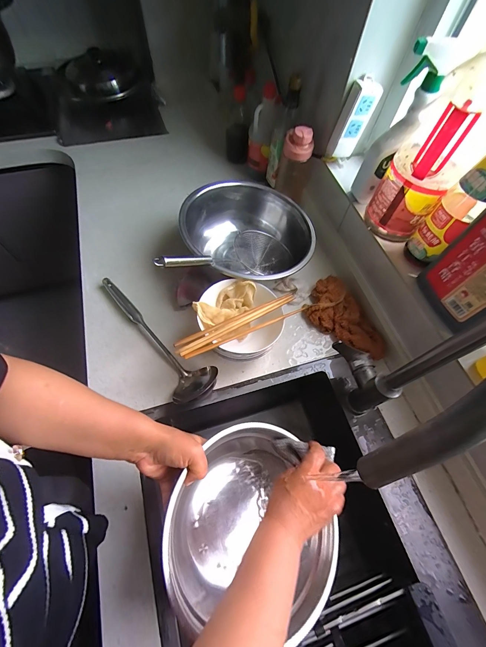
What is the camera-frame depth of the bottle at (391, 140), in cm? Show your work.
Edges: (457, 37), (351, 196)
Actual size parallel to the image plane ≈ 34.0 cm
Size in pixels = sqrt((457 - 351)^2 + (196 - 37)^2) = 191 px
Focal length ≈ 280 px
Distance from the camera = focal length * actual size / size in pixels = 280 * 34.0 / 191 = 49.8 cm
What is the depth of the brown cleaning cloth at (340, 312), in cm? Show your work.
Edges: (320, 279), (379, 360)
Actual size parallel to the image plane ≈ 21.6 cm
Size in pixels = sqrt((379 - 320)^2 + (360 - 279)^2) = 100 px
Distance from the camera = focal length * actual size / size in pixels = 280 * 21.6 / 100 = 60.5 cm
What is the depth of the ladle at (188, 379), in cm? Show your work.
Edges: (102, 285), (216, 380)
Actual size parallel to the image plane ≈ 29.2 cm
Size in pixels = sqrt((216 - 102)^2 + (380 - 285)^2) = 148 px
Distance from the camera = focal length * actual size / size in pixels = 280 * 29.2 / 148 = 55.2 cm
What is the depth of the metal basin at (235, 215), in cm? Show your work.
Edges: (179, 231), (315, 232)
Actual size parallel to the image plane ≈ 30.5 cm
Size in pixels = sqrt((315 - 179)^2 + (232 - 231)^2) = 136 px
Distance from the camera = focal length * actual size / size in pixels = 280 * 30.5 / 136 = 62.8 cm
